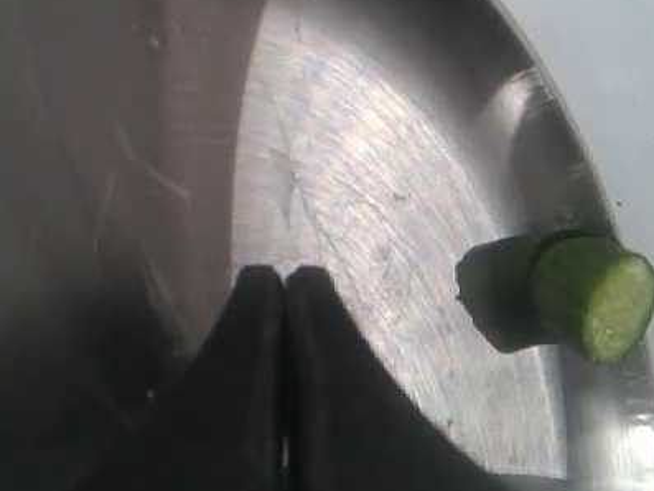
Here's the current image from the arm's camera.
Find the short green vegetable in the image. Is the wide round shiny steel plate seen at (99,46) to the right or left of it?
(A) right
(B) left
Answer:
(B) left
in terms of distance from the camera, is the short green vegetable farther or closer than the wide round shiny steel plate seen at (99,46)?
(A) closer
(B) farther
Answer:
(B) farther
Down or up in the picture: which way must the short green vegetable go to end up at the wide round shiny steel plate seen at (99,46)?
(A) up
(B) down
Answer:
(A) up
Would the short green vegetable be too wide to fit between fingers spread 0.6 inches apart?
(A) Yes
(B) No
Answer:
(A) Yes
